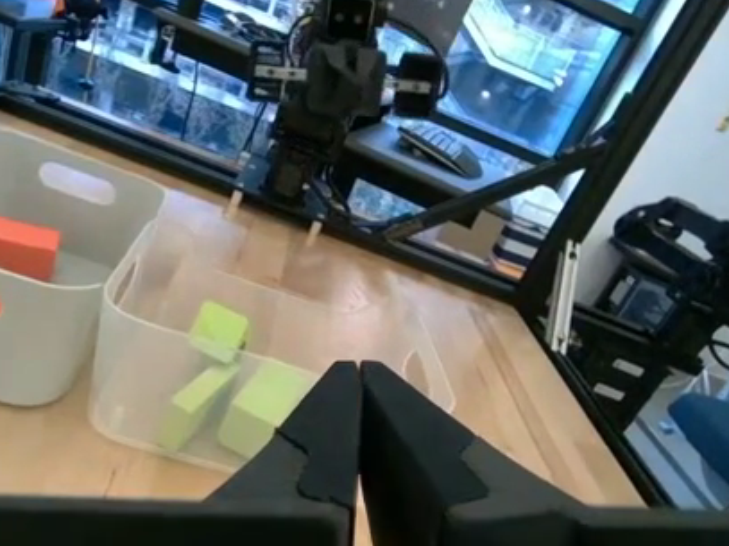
farthest of the red blocks at (6, 242) and the surface at (117, 42): the surface at (117, 42)
the surface at (163, 312) or the surface at (507, 27) in front: the surface at (163, 312)
the surface at (81, 33) z-depth: 2.11 m
